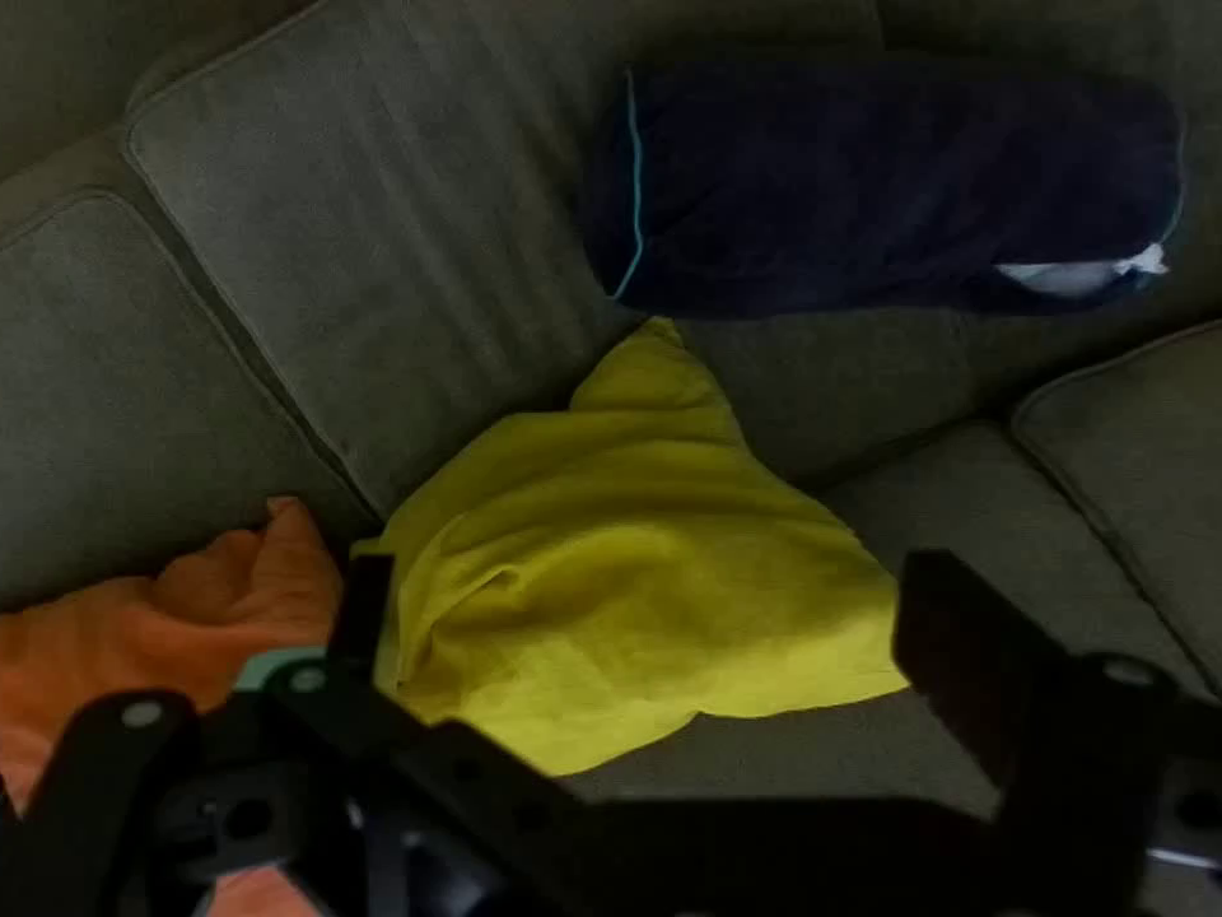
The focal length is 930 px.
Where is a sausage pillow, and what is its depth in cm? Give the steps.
Location: (878, 192)
Endpoints: (583, 173), (1180, 207)
Size in the image = √((1180 − 583)² + (207 − 173)²) = 598 px
Actual size ≈ 40.4 cm
Depth = focal length × actual size / size in the image = 930 × 40.4 / 598 = 62.8 cm
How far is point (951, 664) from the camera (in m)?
0.142
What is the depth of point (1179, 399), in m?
0.736
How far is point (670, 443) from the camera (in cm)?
73.1
